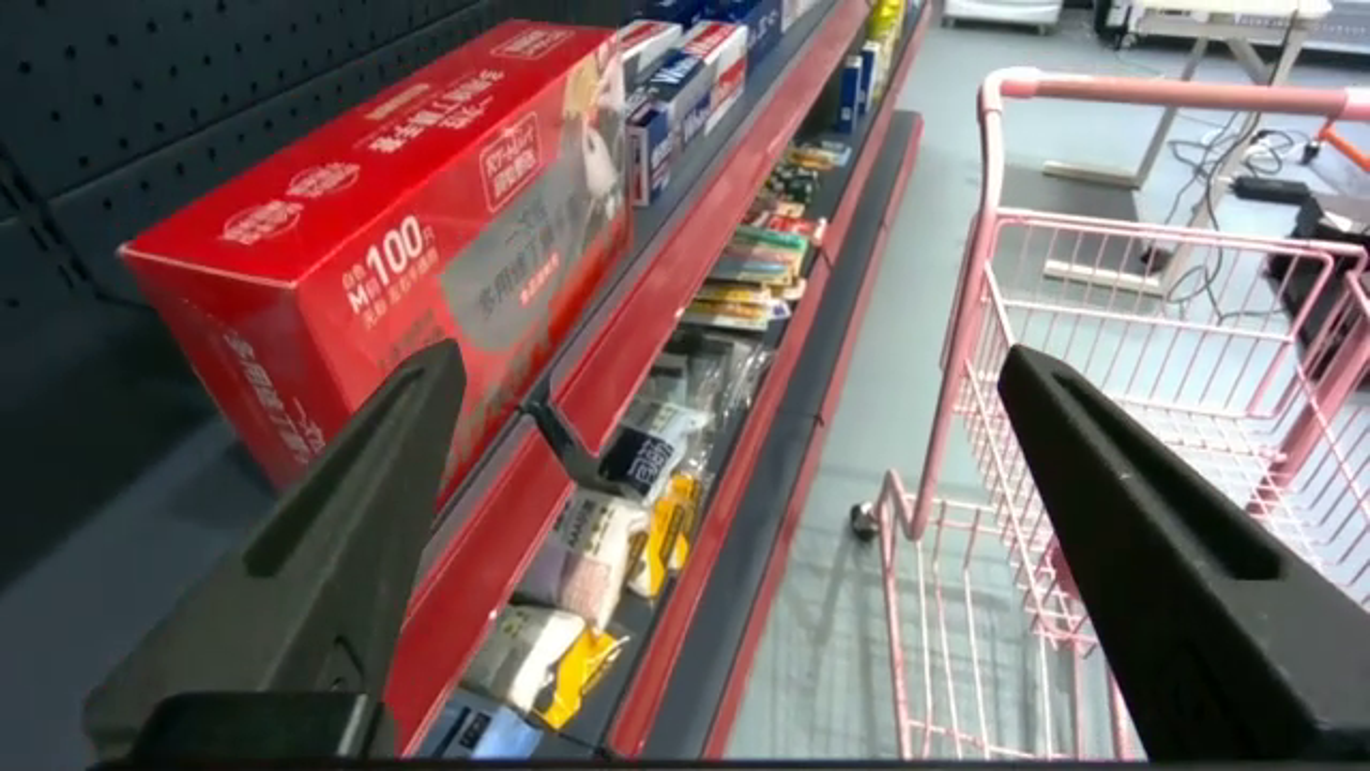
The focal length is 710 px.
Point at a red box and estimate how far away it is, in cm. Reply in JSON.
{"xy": [424, 225], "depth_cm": 23.4}
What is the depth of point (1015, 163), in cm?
227.9
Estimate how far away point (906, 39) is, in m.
1.76
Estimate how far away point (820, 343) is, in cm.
150.1
